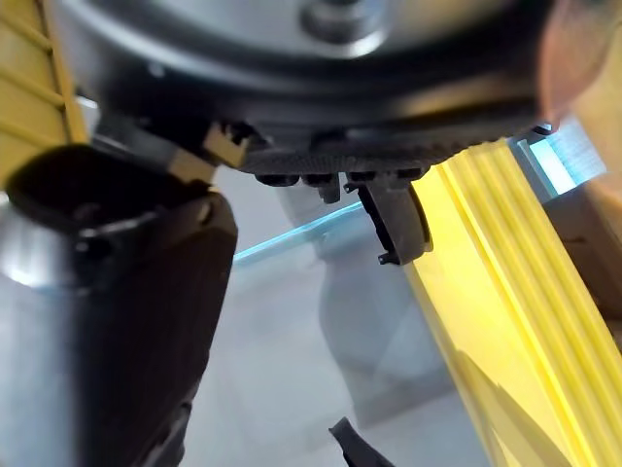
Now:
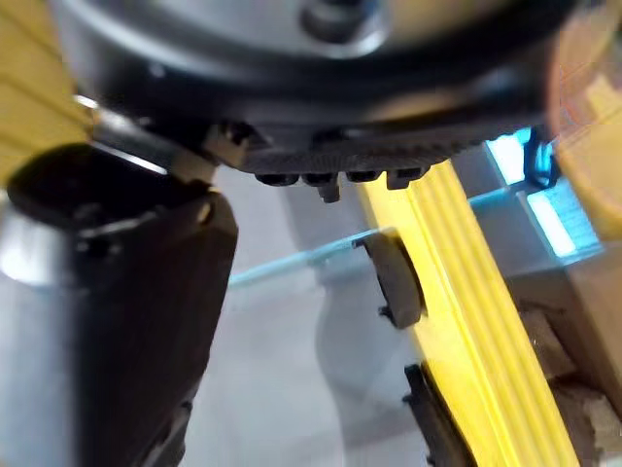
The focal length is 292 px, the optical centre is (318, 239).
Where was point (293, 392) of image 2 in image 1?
[301, 372]
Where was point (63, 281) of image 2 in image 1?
on the gripper
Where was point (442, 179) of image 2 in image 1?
hidden
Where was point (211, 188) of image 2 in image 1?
on the gripper
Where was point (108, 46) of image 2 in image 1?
on the gripper
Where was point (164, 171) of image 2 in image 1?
moved
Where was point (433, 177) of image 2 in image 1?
hidden
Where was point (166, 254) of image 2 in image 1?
on the gripper
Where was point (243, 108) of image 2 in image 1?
on the gripper
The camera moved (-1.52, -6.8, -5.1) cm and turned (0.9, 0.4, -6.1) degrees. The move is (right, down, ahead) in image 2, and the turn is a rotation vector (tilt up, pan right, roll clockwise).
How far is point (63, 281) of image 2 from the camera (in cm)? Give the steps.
Match in image 1: it moves with the camera, so can't triangulate
Depth by eye: about 4.0 cm
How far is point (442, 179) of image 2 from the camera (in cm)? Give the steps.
Match in image 1: hidden, so can't triangulate
Depth by eye: about 24.8 cm
